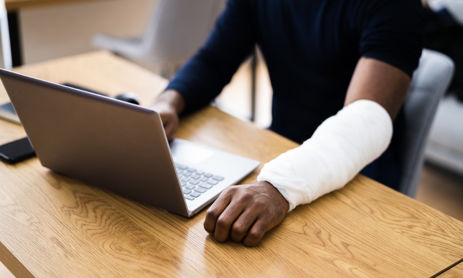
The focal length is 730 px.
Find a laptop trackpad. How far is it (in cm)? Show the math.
Pixel: (189, 152)
Endpoints: (170, 148), (210, 156)
Span in the image = √((210 − 170)² + (156 − 148)²) = 41 px
Physical span ≈ 9.0 cm
Depth = focal length × physical span / span in the image = 730 × 9.0 / 41 = 160.2 cm
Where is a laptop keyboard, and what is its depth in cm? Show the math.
Pixel: (196, 181)
Endpoints: (178, 177), (216, 185)
Span in the image = √((216 − 178)² + (185 − 177)²) = 39 px
Physical span ≈ 7.9 cm
Depth = focal length × physical span / span in the image = 730 × 7.9 / 39 = 147.9 cm
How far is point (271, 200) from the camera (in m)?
1.373
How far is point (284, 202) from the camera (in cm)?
139.1
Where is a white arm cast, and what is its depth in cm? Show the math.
Pixel: (331, 153)
Endpoints: (278, 189), (388, 114)
Span in the image = √((388 − 278)² + (189 − 114)²) = 133 px
Physical span ≈ 26.8 cm
Depth = focal length × physical span / span in the image = 730 × 26.8 / 133 = 147.1 cm
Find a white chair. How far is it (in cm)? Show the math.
Pixel: (421, 114)
Endpoints: (404, 193), (436, 52)
Span in the image = √((436 − 404)² + (193 − 52)²) = 145 px
Physical span ≈ 37.8 cm
Depth = focal length × physical span / span in the image = 730 × 37.8 / 145 = 190.3 cm
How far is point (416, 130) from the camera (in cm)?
189.3
